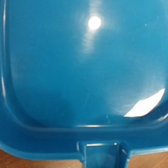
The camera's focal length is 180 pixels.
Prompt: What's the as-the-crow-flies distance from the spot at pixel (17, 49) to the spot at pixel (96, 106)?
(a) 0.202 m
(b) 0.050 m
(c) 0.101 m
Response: (b)

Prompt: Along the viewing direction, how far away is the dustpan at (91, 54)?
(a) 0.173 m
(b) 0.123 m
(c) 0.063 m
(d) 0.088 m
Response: (d)

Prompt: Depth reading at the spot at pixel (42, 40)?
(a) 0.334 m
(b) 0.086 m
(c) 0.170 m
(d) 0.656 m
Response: (b)

